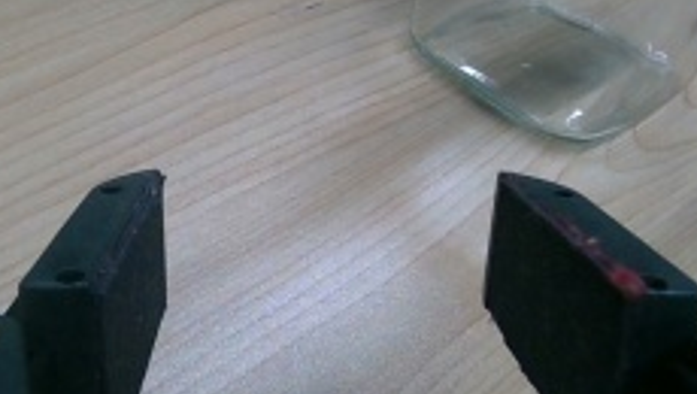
How far from the camera would you say the spot at (689, 204) is?
[a] 29.1 cm [b] 18.2 cm
b
Can you tell me whether the spot at (398, 380) or the jar @ (592, 4) is closer to the camera?
[a] the jar @ (592, 4) [b] the spot at (398, 380)
b
Along the viewing direction, how far away is the spot at (404, 80)?
[a] 11.9 cm [b] 6.9 cm [c] 4.0 cm [d] 20.4 cm
d
Please verify whether the lens is less than 9 cm from the spot at (540, 153).
[a] Yes [b] No
b
Depth reading at the spot at (374, 65)?
[a] 31.4 cm [b] 20.8 cm
b
How far away does the spot at (525, 71) sit from the point where this was shot?
[a] 11.5 cm [b] 47.2 cm [c] 18.4 cm [d] 29.5 cm
c
What's the depth of the spot at (334, 310) in this frame?
[a] 20.5 cm [b] 14.5 cm
b
